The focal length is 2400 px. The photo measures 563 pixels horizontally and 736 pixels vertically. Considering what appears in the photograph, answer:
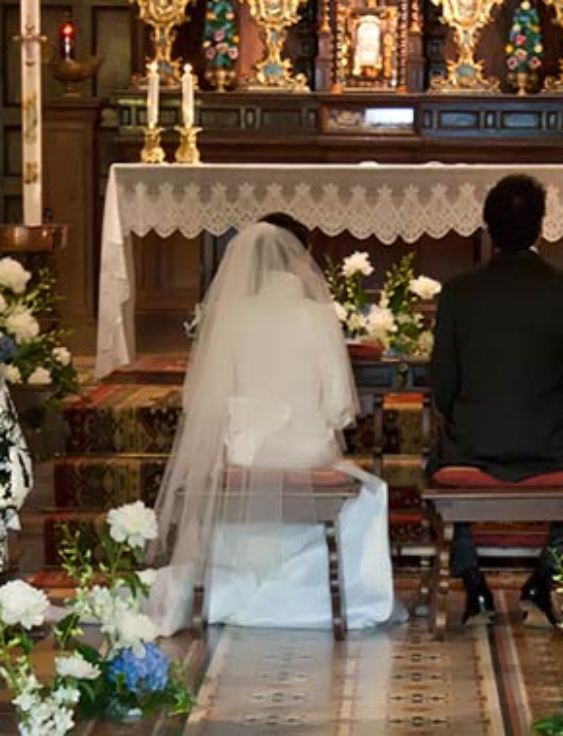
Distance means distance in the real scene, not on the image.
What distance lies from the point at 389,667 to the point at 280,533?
0.80m

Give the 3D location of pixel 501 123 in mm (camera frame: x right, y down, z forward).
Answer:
(1410, -1566, 15325)

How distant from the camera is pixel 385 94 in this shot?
1541 centimetres

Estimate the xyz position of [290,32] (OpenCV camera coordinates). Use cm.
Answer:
(6, -225, 1609)

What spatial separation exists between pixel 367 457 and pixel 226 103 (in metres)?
4.98

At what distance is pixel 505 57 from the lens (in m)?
15.8

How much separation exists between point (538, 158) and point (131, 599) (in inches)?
336

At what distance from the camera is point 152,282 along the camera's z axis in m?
15.7

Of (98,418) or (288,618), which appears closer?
(288,618)

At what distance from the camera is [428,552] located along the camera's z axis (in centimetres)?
1001

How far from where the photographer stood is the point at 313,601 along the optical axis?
8.92 m

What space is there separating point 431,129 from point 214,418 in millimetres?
6964

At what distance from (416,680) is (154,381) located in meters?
4.48

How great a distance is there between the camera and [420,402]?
1115 cm

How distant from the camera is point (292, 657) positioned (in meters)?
8.40

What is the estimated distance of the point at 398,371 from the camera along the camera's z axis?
10.6 meters

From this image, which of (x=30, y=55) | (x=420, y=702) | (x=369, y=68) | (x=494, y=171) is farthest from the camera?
(x=369, y=68)

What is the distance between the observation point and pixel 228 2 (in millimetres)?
15876

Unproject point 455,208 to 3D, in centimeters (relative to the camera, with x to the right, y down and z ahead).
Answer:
(93, -85, 1283)

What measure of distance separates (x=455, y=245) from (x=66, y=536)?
215 inches

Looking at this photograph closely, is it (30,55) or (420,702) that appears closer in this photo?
(420,702)

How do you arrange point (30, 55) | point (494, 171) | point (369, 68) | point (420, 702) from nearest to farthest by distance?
point (420, 702) → point (30, 55) → point (494, 171) → point (369, 68)
